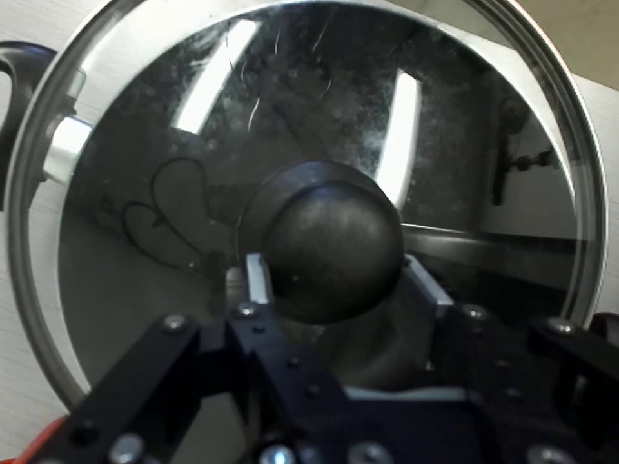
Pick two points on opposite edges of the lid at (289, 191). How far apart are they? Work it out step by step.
Physical size ≈ 24.9 cm
Edge pixels: (5, 206), (601, 175)
Apparent size = √((601 - 5)² + (206 - 175)²) = 597 px
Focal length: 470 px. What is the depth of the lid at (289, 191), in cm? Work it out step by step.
Depth = focal length · physical size / apparent size = 470 · 24.9 / 597 = 19.6 cm
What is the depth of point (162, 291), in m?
0.20
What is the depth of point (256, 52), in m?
0.19
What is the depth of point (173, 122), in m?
0.19
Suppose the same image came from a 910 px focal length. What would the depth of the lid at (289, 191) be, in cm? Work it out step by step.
Depth = focal length · physical size / apparent size = 910 · 24.9 / 597 = 38.0 cm
